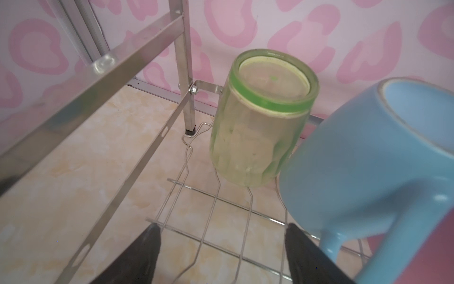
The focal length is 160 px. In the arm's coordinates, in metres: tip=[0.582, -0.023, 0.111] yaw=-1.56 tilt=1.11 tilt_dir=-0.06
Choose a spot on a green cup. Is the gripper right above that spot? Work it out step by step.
Green cup: at (255, 137)
Where the gripper would land: (208, 249)
Gap right in the image ≈ 0.025 m
Gap up in the image ≈ 0.057 m
Image right, in the arm's axes = (cos(yaw), sin(yaw)) = (cos(-1.56), sin(-1.56)) = (0.011, -1.000)
Image up, in the arm's axes = (-sin(yaw), cos(yaw)) = (1.000, 0.011)
Move = gap right · image right + gap up · image up = 0.025 · (0.011, -1.000) + 0.057 · (1.000, 0.011) = (0.057, -0.024) m
Target = tip + move = (0.582, -0.023) + (0.057, -0.024) = (0.639, -0.047) m
Length of the move = √(0.057² + (-0.024)²) = 0.062 m
Lined up (within 0.02 m)? 0.062 ≥ 0.02, so no
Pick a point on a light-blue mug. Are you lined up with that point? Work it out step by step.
Light-blue mug: at (368, 157)
Where the gripper would land: (208, 249)
Gap right in the image ≈ 0.071 m
Gap up in the image ≈ 0.026 m
Image right, in the arm's axes = (cos(yaw), sin(yaw)) = (cos(-1.56), sin(-1.56)) = (0.011, -1.000)
Image up, in the arm's axes = (-sin(yaw), cos(yaw)) = (1.000, 0.011)
Move = gap right · image right + gap up · image up = 0.071 · (0.011, -1.000) + 0.026 · (1.000, 0.011) = (0.027, -0.071) m
Target = tip + move = (0.582, -0.023) + (0.027, -0.071) = (0.609, -0.094) m
Length of the move = √(0.027² + (-0.071)²) = 0.076 m
Lined up (within 0.02 m)? 0.076 ≥ 0.02, so no
